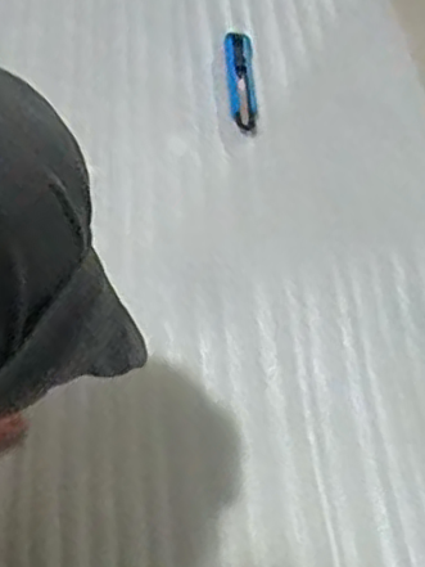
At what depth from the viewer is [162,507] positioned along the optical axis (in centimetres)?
56.1

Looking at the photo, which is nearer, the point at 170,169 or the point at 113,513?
the point at 113,513

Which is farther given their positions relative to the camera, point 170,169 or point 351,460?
point 170,169

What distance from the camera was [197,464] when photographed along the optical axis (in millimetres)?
582

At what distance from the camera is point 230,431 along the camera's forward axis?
60.4 centimetres

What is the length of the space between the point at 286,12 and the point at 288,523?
686 mm

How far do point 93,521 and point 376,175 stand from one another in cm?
44.8

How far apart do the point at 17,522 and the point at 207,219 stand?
335mm

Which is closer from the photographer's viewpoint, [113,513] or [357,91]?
[113,513]

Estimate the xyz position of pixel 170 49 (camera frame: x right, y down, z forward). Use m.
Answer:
(-0.052, -0.272, 0.965)

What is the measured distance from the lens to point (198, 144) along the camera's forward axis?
834 millimetres

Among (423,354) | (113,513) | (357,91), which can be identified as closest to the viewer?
(113,513)

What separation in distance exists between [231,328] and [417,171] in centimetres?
28.0

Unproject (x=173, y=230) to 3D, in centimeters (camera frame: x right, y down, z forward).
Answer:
(-3.6, -4.7, 73.6)

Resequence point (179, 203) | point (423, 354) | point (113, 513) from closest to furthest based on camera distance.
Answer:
1. point (113, 513)
2. point (423, 354)
3. point (179, 203)

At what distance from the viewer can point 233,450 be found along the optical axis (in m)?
0.595

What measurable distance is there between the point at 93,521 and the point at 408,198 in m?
0.430

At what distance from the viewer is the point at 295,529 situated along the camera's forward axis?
561mm

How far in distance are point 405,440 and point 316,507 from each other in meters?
0.091

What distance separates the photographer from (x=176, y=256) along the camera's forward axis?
704 millimetres

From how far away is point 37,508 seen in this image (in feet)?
1.833

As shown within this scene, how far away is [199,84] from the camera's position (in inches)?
35.89

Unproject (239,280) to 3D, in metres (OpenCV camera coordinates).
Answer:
(0.022, -0.001, 0.688)
